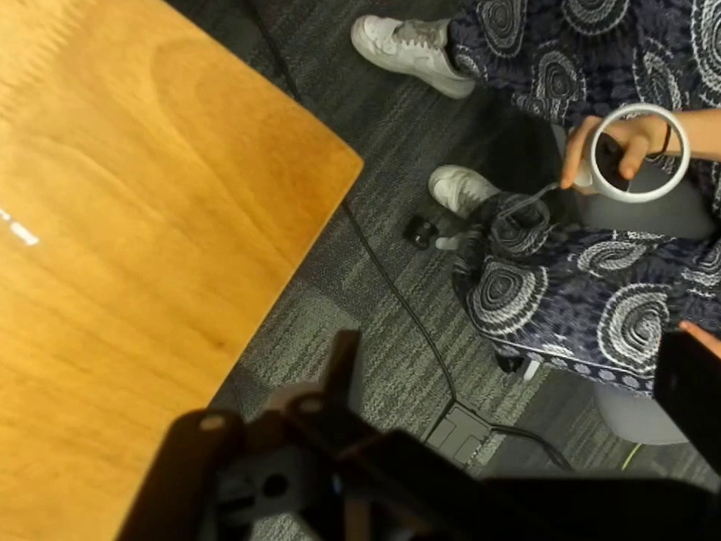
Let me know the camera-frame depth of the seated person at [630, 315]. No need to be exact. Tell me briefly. About 67 centimetres from the camera.
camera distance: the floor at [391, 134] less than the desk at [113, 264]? No
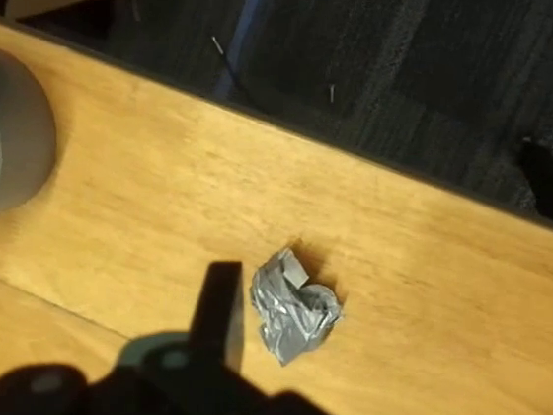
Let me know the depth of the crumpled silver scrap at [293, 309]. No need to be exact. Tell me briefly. About 36 centimetres from the camera.
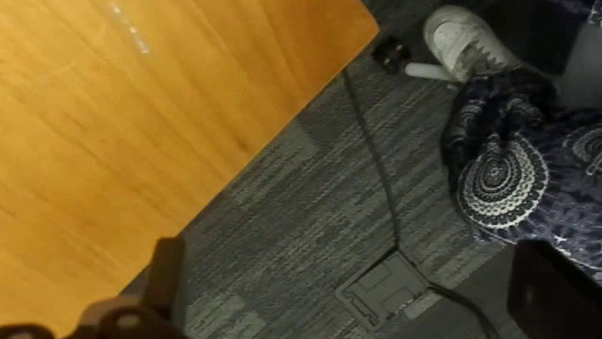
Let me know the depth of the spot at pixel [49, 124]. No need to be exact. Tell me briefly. About 29 centimetres from the camera.
